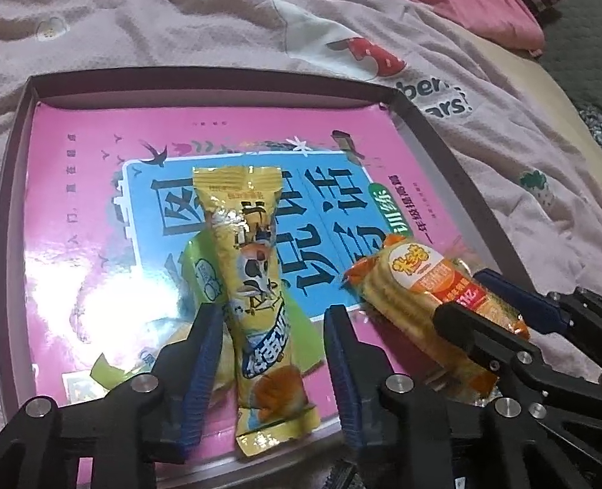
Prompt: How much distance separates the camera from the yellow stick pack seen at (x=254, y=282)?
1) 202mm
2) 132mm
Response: 2

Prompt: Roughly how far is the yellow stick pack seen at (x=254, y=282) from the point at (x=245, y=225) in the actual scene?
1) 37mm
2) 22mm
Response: 2

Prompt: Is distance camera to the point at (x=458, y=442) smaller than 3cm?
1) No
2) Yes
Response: 1

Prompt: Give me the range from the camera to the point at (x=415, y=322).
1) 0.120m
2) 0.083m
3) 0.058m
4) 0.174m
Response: 4

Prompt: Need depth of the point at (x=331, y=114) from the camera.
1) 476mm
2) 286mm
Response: 2

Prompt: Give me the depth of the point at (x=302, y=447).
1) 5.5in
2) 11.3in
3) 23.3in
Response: 1

